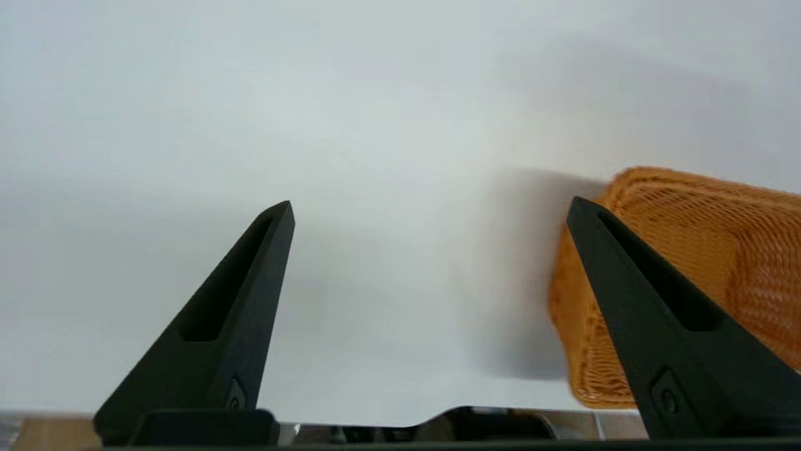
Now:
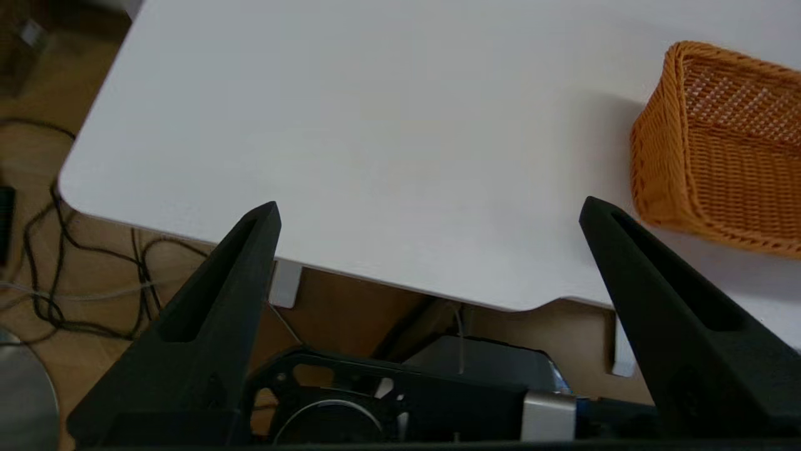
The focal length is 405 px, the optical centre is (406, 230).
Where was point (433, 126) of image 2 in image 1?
[324, 245]
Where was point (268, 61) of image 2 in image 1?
[97, 180]
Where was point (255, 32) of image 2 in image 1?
[71, 137]
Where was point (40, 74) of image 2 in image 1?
out of view
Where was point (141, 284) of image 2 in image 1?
hidden
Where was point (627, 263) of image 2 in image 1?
on the gripper
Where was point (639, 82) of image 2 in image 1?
[588, 151]
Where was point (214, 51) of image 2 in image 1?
[13, 174]
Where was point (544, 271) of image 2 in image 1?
[437, 390]
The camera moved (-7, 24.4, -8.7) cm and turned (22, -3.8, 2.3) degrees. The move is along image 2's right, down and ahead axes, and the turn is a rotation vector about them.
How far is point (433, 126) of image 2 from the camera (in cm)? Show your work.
Same point in image 1: (324, 245)
Lens distortion: small
Without the rotation = (324, 245) rotated by (-22, 3.8, -2.3) degrees = (350, 413)
Disparity in y = 413 − 126 = 287 px
Pixels from centre = 413 − 230 = 183 px
Depth = (focal length × move down − pixels from centre × move ahead) / disparity = (405 × 24.4 − 183 × (-8.7)) / 287 = (9882 − (-1592.1)) / 287 = 11474.1 / 287 = 40.0 cm
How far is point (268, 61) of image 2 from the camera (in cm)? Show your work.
Same point in image 1: (97, 180)
Lens distortion: small
Without the rotation = (97, 180) rotated by (-22, 3.8, -2.3) degrees = (130, 349)
Disparity in y = 349 − 61 = 288 px
Pixels from centre = 349 − 230 = 119 px
Depth = (focal length × move down − pixels from centre × move ahead) / disparity = (405 × 24.4 − 119 × (-8.7)) / 288 = (9882 − (-1035.3)) / 288 = 10917.3 / 288 = 37.9 cm
